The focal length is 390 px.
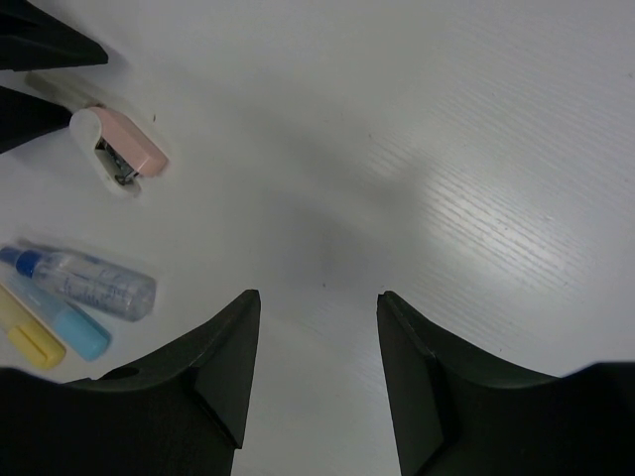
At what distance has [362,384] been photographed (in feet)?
0.934

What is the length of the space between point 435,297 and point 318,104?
0.152m

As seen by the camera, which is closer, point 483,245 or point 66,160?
point 483,245

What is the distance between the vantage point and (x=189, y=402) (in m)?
0.069

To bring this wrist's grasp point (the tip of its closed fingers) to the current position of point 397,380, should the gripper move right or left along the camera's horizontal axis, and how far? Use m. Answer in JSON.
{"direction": "right", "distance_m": 0.023}

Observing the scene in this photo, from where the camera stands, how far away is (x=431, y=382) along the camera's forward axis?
7.7 cm

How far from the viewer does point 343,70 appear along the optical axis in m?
0.257

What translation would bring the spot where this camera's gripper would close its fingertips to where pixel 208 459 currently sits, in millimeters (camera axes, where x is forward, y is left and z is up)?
(-68, 21, -24)

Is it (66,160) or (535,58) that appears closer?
(535,58)

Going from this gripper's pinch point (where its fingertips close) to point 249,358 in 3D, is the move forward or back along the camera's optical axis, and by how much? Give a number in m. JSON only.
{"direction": "back", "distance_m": 0.024}

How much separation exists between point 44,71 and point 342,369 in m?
0.325

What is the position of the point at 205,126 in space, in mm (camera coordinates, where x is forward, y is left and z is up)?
(281, 86, 84)

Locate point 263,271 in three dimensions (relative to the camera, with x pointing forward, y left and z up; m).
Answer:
(0.288, 0.045, -0.021)

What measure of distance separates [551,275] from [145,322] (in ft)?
0.987

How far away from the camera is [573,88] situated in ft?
0.760

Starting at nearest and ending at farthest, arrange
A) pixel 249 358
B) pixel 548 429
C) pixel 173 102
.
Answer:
pixel 548 429 → pixel 249 358 → pixel 173 102

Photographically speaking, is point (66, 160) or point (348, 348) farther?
point (66, 160)

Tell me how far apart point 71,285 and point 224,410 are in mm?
262

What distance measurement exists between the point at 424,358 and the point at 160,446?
0.052 m

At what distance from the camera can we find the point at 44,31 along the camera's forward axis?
0.229 m

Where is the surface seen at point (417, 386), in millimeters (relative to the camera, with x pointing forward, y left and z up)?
(88, -21, -33)

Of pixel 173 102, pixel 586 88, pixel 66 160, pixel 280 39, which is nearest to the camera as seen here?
pixel 586 88

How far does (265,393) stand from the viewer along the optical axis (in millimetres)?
302

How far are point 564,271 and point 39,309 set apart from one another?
1.300 feet

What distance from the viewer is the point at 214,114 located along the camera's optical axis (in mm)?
279

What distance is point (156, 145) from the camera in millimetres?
290

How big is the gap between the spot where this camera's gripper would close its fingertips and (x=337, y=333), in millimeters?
142
